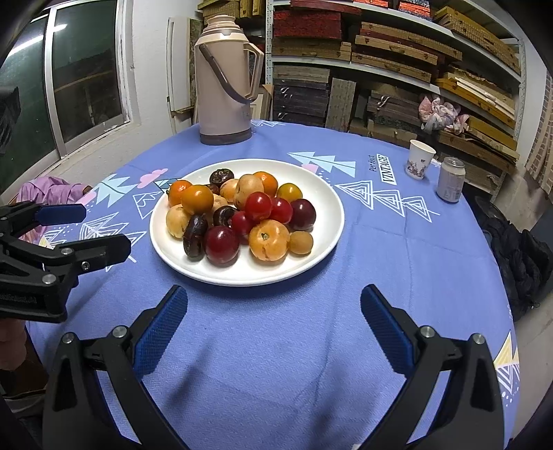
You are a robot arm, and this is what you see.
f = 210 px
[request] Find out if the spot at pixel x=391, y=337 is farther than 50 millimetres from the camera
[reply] Yes.
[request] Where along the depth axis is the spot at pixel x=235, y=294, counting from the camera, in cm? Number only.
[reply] 21
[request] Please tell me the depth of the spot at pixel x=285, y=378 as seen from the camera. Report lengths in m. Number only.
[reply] 0.15
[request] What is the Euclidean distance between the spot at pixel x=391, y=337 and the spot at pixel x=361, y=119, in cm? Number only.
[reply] 178
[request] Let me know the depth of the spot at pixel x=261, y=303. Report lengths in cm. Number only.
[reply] 21
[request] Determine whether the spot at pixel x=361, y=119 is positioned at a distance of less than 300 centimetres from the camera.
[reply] Yes.
